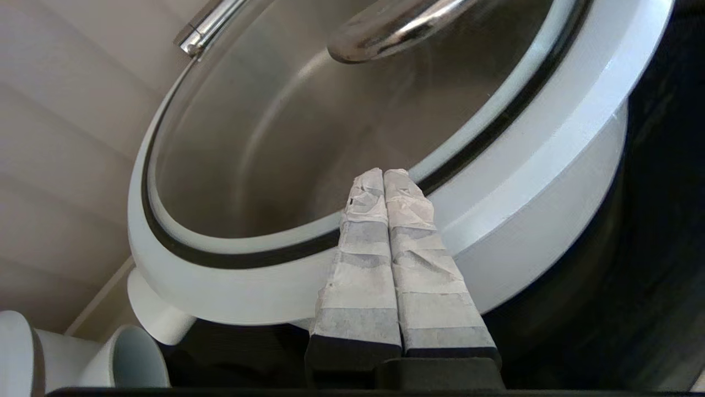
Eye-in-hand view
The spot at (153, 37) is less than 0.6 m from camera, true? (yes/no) yes
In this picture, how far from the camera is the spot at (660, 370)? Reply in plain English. The spot at (660, 370) is at a depth of 0.159 m.
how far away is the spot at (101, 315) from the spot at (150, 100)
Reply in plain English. The direct distance between the spot at (150, 100) and the spot at (101, 315) works out to 0.260 m.
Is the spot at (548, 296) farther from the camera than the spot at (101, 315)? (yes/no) no
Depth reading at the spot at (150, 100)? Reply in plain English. The z-distance from the camera to the spot at (150, 100) is 0.381 m.
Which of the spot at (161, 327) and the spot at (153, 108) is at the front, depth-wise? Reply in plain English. Comparing how far the spot at (161, 327) and the spot at (153, 108) are from the camera, the nearer is the spot at (161, 327).
